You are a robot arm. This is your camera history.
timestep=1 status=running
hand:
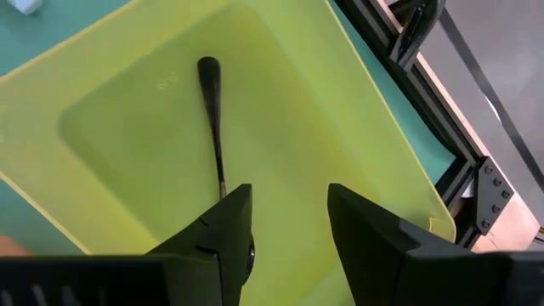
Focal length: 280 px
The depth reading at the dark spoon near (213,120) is 21 centimetres.
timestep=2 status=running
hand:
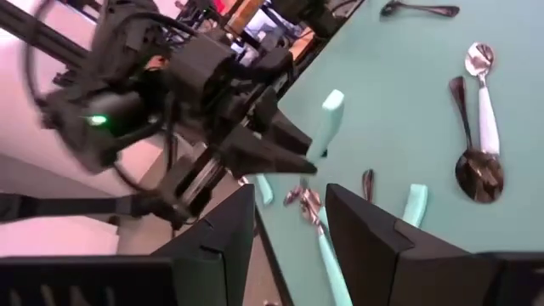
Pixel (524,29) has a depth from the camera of 32 centimetres.
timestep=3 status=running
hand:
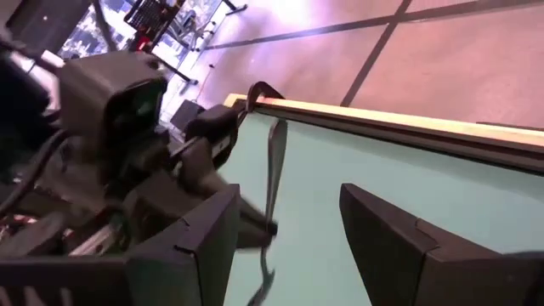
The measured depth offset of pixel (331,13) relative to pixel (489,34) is 108 centimetres.
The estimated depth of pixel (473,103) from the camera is 108 centimetres.
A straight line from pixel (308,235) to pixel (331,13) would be 232 centimetres long.
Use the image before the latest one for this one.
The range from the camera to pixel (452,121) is 33 centimetres.
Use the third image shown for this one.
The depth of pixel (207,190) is 18 centimetres.
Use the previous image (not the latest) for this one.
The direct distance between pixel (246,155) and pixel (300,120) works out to 36 centimetres.
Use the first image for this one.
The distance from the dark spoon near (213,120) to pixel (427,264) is 18 centimetres.
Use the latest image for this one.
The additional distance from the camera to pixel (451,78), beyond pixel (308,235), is 84 centimetres.
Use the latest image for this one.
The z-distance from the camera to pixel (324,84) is 183 centimetres.
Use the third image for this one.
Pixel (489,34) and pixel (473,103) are 36 centimetres apart.
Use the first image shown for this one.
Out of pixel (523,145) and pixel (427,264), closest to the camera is pixel (427,264).
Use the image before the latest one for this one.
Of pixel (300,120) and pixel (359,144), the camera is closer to pixel (359,144).
